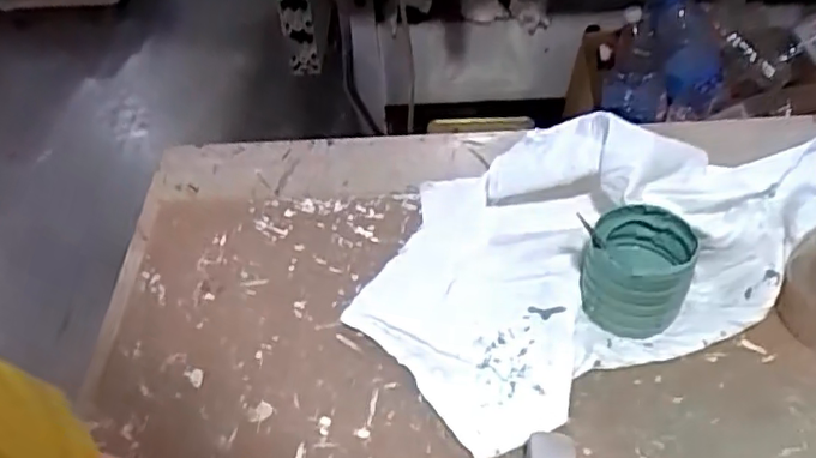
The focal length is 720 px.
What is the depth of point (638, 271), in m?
0.434
